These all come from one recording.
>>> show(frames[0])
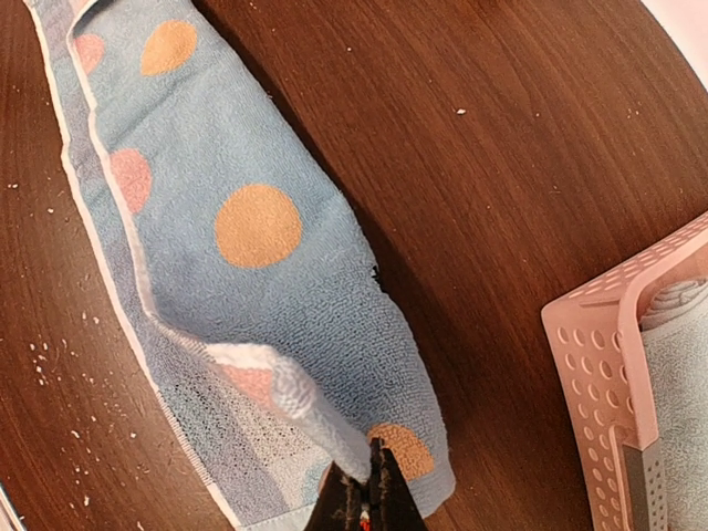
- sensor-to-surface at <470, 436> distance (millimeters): 179
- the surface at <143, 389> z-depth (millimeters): 174
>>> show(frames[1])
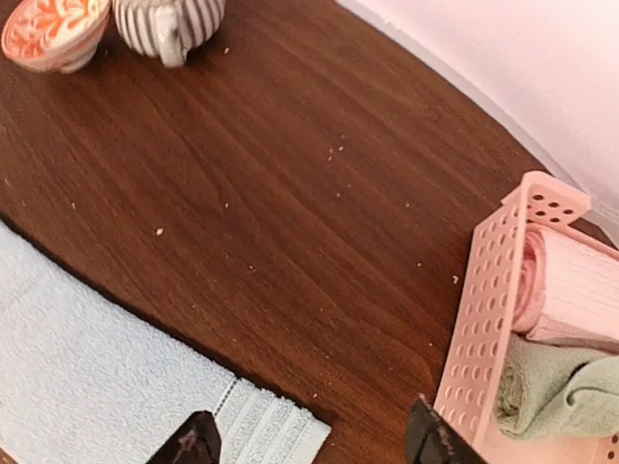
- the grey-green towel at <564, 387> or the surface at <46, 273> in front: grey-green towel at <564, 387>
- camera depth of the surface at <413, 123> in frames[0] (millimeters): 202
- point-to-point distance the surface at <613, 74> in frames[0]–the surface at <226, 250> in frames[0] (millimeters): 300
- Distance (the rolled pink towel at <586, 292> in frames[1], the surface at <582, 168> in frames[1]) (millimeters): 173
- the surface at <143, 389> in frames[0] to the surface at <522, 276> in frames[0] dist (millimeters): 217
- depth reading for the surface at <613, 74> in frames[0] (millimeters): 219
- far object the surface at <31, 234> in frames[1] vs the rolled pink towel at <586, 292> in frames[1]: surface at <31, 234> in frames[1]
